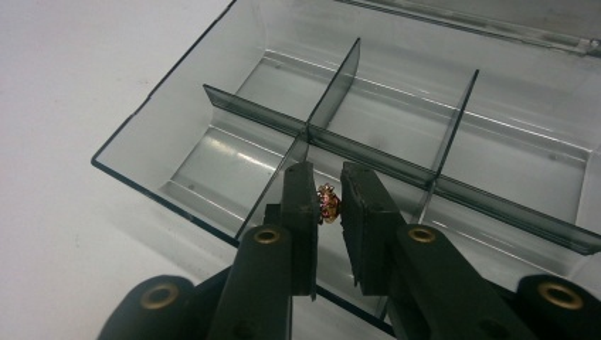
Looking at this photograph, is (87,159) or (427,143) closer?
(427,143)

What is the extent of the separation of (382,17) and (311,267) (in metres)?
0.123

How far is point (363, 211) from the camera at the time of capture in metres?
0.075

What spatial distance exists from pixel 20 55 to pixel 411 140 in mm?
287

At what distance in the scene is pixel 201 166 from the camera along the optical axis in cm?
16.1

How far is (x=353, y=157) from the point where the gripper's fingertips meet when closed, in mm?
36

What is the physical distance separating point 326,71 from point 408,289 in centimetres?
14.5

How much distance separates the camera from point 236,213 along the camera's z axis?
148 millimetres

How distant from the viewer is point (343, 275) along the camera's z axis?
0.425ft

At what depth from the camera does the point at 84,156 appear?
17.8cm

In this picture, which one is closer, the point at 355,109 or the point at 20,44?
the point at 355,109

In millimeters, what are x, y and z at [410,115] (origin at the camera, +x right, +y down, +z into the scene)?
(57, -28, 159)

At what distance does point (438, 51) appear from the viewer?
0.145 metres

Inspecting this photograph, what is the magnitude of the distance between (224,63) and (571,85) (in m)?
0.160

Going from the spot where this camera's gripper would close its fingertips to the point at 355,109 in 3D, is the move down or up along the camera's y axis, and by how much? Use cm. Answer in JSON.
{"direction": "up", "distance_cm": 3.9}

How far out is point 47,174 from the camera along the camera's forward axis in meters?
0.175

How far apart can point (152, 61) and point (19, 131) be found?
0.306 feet

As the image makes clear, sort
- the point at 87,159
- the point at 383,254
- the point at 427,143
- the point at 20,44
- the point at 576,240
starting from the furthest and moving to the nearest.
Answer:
the point at 20,44 > the point at 87,159 > the point at 427,143 > the point at 576,240 > the point at 383,254

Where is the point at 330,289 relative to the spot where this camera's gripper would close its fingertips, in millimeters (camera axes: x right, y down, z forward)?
(4, 43, 15)

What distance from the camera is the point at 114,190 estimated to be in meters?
0.165

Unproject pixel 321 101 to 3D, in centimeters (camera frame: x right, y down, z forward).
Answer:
(1.0, -3.2, 14.2)

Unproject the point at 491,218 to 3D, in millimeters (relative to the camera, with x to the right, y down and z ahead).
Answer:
(81, 21, 130)

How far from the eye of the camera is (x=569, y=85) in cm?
13.1

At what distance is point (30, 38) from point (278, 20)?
0.210 metres

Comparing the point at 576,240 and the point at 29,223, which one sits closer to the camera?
the point at 576,240

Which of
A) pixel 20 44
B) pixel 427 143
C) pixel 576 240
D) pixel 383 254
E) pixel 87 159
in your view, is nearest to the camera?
pixel 383 254

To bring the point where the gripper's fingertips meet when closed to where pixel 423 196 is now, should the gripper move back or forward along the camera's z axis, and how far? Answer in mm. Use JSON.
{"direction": "forward", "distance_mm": 21}
